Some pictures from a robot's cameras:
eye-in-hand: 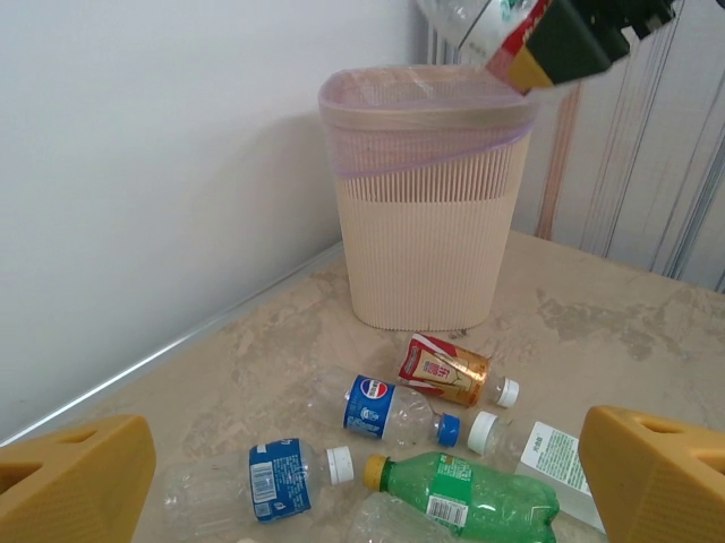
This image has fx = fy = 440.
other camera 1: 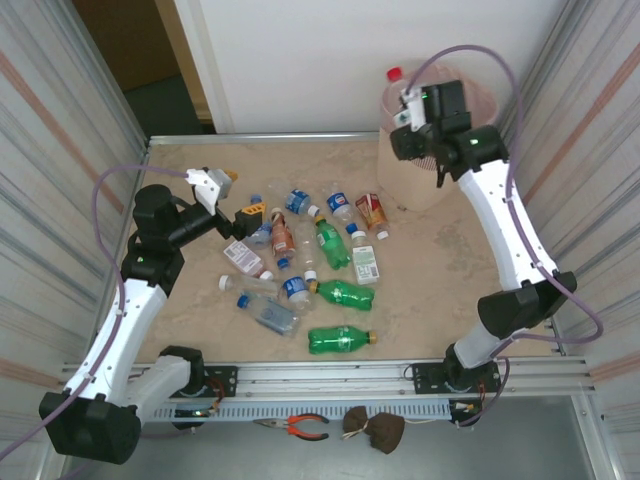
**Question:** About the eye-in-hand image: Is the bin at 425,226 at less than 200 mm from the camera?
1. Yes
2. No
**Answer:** 2

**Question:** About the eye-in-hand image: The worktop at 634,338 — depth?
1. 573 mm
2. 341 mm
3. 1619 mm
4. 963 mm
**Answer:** 1

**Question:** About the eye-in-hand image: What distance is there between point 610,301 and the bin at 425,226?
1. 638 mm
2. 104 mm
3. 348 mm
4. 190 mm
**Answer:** 3

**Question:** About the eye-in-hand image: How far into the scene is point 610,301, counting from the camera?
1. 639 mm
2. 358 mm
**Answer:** 1

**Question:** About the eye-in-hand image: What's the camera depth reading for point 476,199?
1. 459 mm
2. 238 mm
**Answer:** 1

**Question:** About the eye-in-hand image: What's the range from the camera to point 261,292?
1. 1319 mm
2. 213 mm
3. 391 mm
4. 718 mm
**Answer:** 4

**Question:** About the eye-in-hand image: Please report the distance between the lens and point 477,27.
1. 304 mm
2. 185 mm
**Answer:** 1

